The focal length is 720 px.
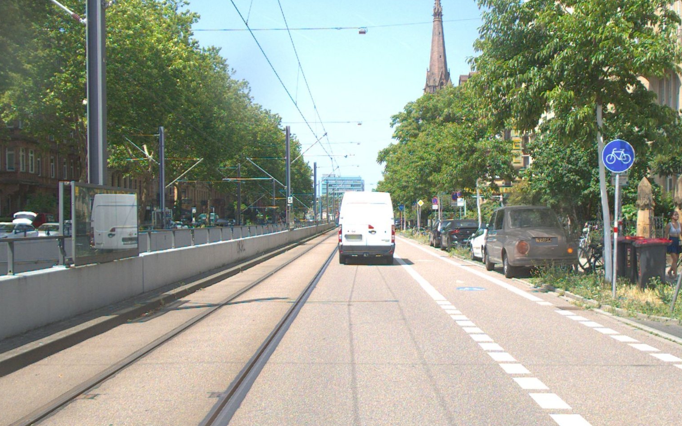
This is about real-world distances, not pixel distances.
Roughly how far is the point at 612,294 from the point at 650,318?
279cm

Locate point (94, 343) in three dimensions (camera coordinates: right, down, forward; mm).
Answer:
(-3217, 1626, 9601)

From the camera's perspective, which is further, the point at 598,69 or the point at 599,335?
the point at 598,69

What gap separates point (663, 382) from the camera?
23.1ft

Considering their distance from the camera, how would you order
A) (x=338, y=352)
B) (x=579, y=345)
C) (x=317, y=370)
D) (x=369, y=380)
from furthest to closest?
(x=579, y=345)
(x=338, y=352)
(x=317, y=370)
(x=369, y=380)

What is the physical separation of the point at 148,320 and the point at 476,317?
212 inches

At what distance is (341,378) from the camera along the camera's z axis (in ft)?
23.8

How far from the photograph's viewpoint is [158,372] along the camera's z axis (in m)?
7.68

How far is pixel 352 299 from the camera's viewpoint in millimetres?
14693

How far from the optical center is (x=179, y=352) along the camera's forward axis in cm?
878

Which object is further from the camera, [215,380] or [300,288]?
[300,288]

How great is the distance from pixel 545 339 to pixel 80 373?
589 cm

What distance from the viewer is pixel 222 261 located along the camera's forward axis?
22.1 metres

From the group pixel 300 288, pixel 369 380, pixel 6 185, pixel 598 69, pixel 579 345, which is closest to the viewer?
pixel 369 380

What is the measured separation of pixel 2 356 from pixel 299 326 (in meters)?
4.22

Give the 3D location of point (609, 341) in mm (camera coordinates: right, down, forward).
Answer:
(3614, 1645, 9560)

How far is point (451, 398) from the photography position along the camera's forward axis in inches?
251

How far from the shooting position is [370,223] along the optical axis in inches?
987

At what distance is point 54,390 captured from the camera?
6.90m

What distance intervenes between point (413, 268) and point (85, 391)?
18.2m

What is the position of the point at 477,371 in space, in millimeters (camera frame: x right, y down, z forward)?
(1444, 1598, 7587)

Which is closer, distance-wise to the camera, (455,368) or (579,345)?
(455,368)

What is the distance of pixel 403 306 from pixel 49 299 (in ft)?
20.6
